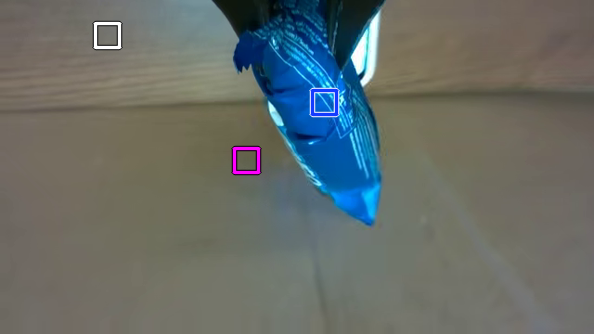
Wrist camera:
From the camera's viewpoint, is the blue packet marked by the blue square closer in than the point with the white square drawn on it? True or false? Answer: true
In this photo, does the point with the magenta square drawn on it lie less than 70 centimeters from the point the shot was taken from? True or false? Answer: true
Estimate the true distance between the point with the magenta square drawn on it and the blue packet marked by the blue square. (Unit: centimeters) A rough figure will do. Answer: Around 24 centimeters.
